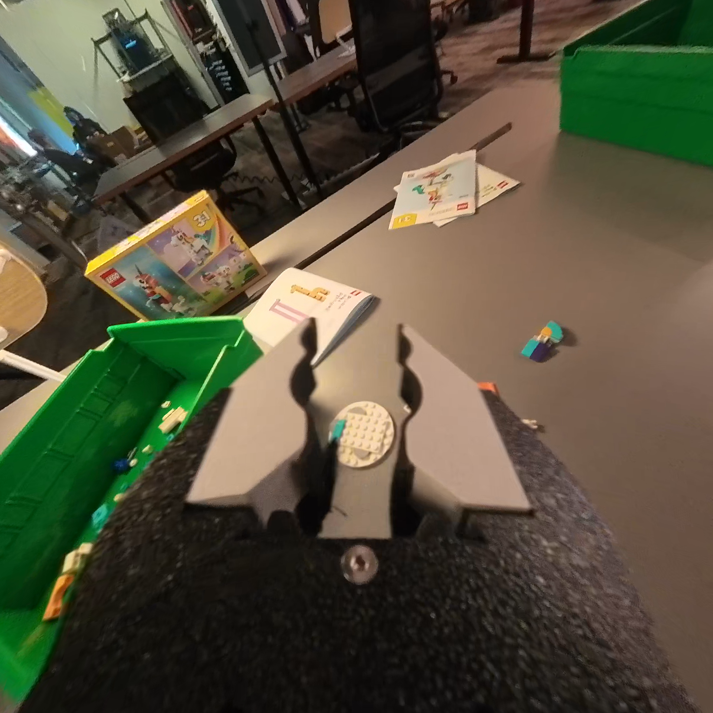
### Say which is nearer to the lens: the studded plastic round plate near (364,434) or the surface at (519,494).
The surface at (519,494).

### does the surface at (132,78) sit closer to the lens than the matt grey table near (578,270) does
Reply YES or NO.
NO.

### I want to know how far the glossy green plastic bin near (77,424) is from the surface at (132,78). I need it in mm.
6156 mm.

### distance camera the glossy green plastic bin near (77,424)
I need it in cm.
32.7 cm.

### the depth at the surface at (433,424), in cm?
8.1 cm.

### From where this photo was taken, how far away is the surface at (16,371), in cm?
152.3 cm.

